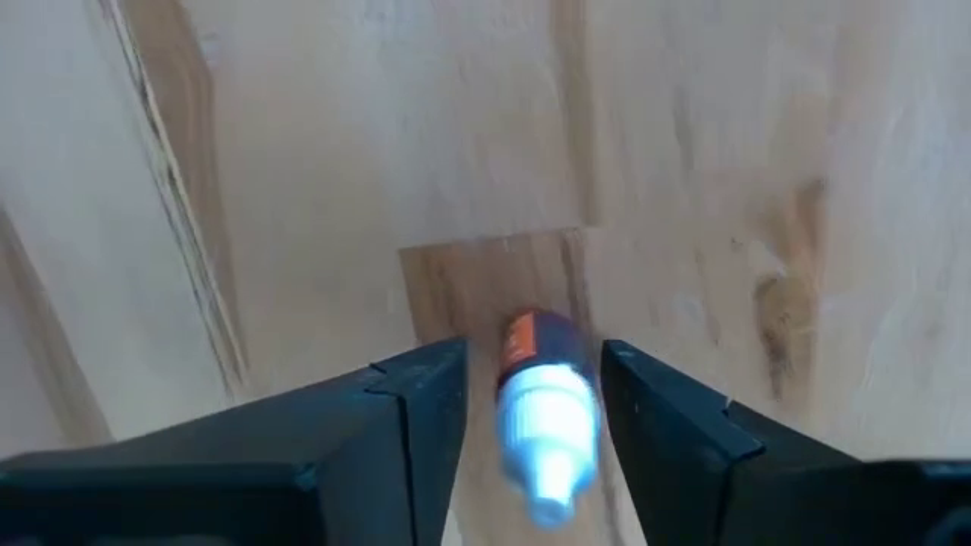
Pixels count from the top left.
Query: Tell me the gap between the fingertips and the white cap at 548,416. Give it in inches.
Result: 1.2 in
